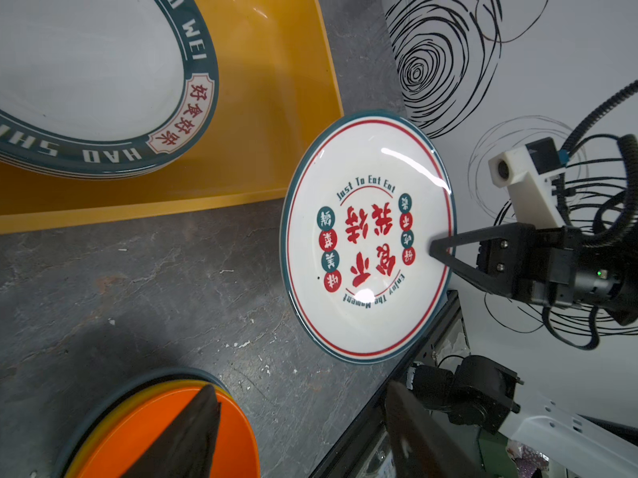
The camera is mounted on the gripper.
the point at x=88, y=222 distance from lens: 14.0 cm
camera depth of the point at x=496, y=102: 57.8 cm
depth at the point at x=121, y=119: 19.3 cm
